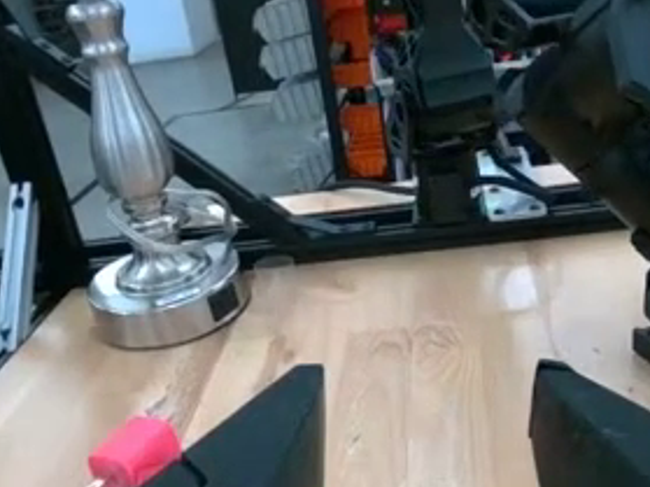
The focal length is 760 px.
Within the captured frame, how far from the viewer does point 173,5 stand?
478.1 centimetres

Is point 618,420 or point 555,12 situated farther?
point 555,12

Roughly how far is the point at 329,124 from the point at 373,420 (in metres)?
2.14

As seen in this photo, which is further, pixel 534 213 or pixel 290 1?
pixel 290 1

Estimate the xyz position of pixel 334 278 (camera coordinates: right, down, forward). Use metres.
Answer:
(0.008, 0.029, 0.609)

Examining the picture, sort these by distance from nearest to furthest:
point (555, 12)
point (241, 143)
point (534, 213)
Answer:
point (555, 12), point (534, 213), point (241, 143)

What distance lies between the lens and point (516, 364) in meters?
0.46

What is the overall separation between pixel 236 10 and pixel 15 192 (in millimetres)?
3215

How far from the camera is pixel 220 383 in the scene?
0.50 m

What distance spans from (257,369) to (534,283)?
21.0 centimetres

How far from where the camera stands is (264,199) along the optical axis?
645mm

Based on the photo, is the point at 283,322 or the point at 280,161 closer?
the point at 283,322

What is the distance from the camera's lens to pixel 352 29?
7.740 feet

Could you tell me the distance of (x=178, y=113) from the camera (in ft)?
12.87

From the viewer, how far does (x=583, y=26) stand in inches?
14.80

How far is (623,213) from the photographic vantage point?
1.351 feet

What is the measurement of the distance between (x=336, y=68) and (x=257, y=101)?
143.9cm

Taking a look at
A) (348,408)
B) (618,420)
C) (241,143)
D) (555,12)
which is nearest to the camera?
(618,420)

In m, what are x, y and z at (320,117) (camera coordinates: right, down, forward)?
(-0.014, -0.430, 2.601)

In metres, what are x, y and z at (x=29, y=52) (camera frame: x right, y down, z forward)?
(-0.232, -0.150, 0.602)

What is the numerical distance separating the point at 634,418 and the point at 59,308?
629 mm

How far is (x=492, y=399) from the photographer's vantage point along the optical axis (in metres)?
0.43

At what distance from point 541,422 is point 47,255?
632 mm
